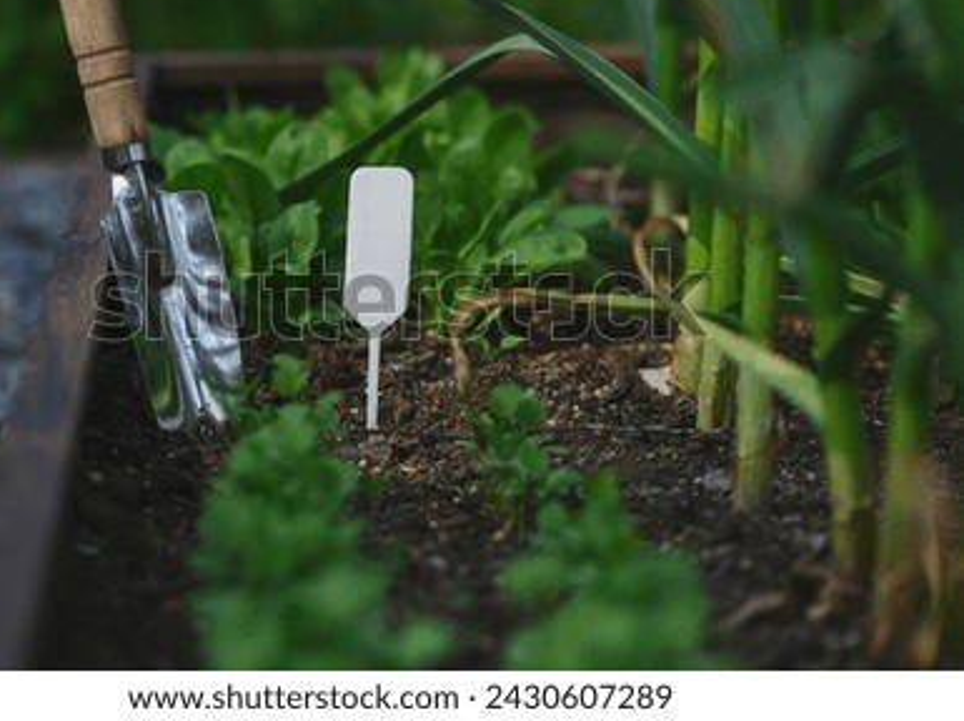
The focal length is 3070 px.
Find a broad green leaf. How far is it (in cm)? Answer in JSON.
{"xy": [544, 251], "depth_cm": 142.2}
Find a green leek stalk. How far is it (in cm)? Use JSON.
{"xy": [910, 476], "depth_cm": 104.5}
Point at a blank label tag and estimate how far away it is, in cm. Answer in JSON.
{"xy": [379, 261], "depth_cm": 126.9}
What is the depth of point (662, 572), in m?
0.996
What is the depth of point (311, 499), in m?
1.079
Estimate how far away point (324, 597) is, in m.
0.990
